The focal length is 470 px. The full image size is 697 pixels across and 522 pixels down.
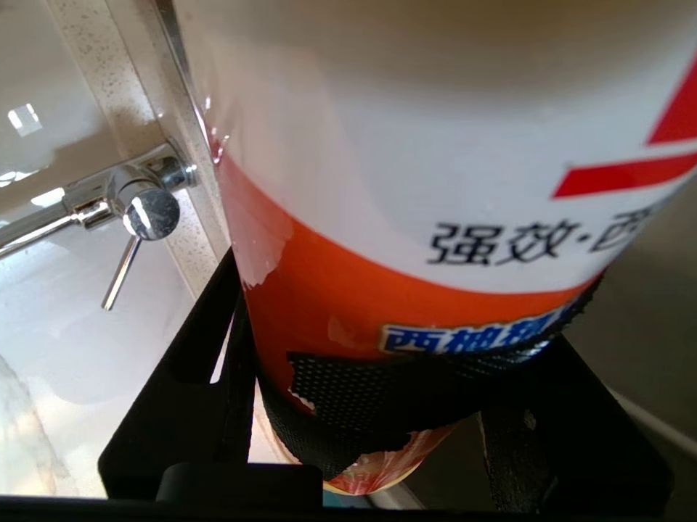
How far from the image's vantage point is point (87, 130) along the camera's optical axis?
43.1 centimetres

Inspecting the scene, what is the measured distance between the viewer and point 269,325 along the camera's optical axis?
78 mm

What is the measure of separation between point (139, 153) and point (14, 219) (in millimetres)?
136

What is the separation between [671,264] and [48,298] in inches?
22.38

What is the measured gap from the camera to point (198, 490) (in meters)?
0.06

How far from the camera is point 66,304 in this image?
49.0 centimetres

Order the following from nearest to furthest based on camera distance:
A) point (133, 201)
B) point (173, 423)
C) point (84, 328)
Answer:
point (173, 423), point (133, 201), point (84, 328)

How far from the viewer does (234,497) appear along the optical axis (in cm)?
6.3

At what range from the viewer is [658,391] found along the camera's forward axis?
1.376 feet

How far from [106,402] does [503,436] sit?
1.964ft

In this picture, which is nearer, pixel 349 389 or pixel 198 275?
pixel 349 389

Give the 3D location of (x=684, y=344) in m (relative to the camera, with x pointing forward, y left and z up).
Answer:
(0.382, -0.262, -0.065)

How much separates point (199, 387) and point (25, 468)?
0.62m

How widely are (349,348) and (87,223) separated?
0.41m

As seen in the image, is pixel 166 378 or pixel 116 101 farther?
pixel 116 101

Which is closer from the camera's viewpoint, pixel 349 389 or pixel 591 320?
pixel 349 389

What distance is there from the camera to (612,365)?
1.477ft

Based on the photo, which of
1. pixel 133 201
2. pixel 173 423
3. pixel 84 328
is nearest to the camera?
pixel 173 423

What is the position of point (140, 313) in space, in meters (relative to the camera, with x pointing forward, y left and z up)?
(0.549, 0.251, -0.063)

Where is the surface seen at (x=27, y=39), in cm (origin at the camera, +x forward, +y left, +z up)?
(37.5, 26.9, 18.6)

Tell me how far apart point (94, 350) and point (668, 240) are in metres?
0.57

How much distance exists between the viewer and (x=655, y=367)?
0.41 meters

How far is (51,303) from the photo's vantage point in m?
0.48
